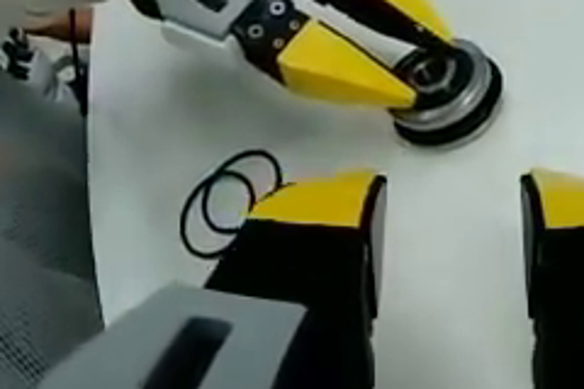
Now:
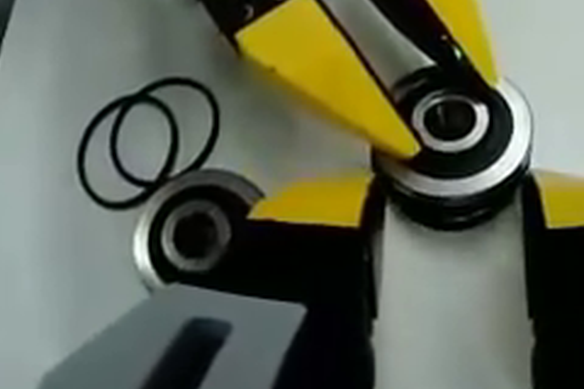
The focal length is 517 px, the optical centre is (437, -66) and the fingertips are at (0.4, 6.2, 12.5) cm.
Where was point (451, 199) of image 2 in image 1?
[442, 127]
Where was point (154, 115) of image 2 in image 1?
[232, 183]
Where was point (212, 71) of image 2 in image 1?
[267, 135]
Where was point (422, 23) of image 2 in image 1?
[394, 20]
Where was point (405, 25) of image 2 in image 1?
[385, 28]
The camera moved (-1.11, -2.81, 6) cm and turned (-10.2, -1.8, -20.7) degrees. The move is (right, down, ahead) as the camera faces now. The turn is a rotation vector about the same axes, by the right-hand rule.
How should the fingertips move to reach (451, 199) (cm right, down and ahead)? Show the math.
Same point in image 1: (442, 127)
Lens distortion: too large to triangulate
Depth by eye ≈ 10.7 cm
Right of the camera ≈ 0.3 cm
Down from the camera ≈ 6.1 cm
From the fingertips = (right, down, depth) − fingertips = (0.3, 6.1, 10.7) − (0.4, 6.2, 12.5) = (-0.1, -0.1, -1.8) cm
Would closing now pinch that exact spot? yes
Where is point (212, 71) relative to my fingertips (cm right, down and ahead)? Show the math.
Same point in image 1: (267, 135)
Lens distortion: large, but it mostly cancels out here
With the camera's turn undone = (267, 135) rotated by (10.2, 1.8, 20.7) degrees = (250, -30)
Disparity in y = -30 − 71 = -101 px
Pixels from centre = -30 − (-66) = 36 px
Depth = (focal length × move down − pixels from centre × move ahead) ÷ disparity = (517 × (-2.81) − 36 × 6) ÷ (-101) = (-1452.77 − 216) ÷ (-101) = -1668.77 ÷ (-101) = 16.5 cm
Right of the camera ≈ -7.9 cm
Down from the camera ≈ 4.8 cm
From the fingertips = (right, down, depth) − fingertips = (-7.9, 4.8, 16.5) − (0.4, 6.2, 12.5) = (-8.3, -1.4, 4.0) cm
Would closing now pinch that exact spot? no
